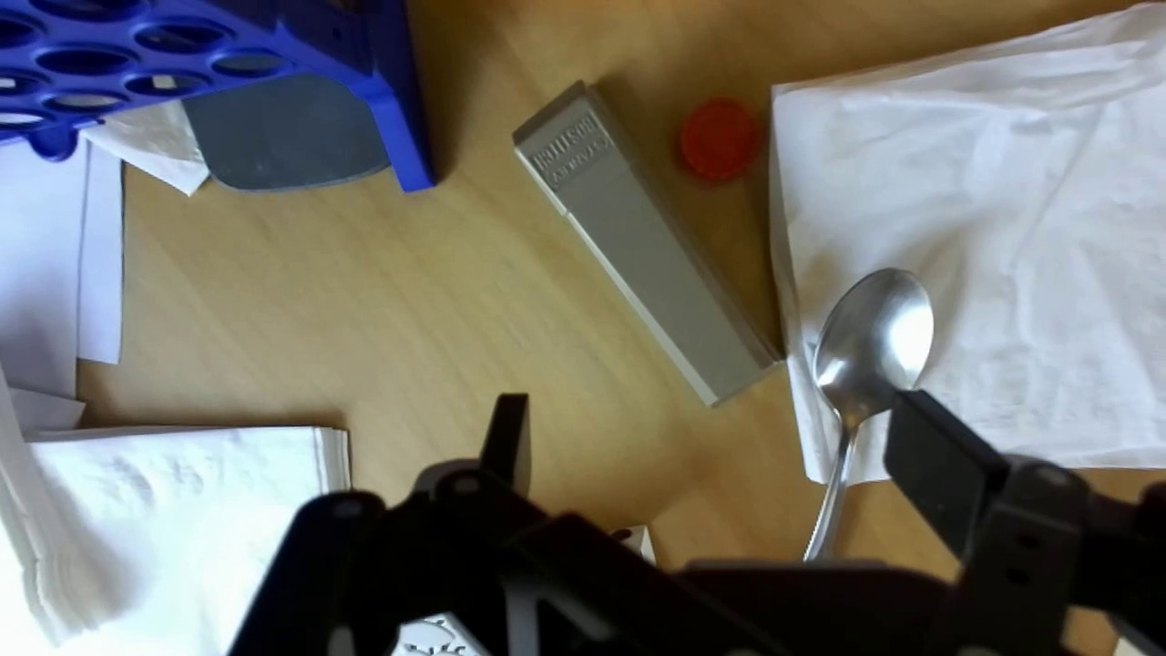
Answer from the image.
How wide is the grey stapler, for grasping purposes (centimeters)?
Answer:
About 3.1 centimetres across.
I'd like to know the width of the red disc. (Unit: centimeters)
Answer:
I'd estimate 3.4 centimetres.
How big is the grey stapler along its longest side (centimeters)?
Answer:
Roughly 12.4 centimetres at its longest.
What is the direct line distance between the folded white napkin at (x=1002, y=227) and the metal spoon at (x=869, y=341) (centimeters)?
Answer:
Roughly 6.6 centimetres in a straight line.
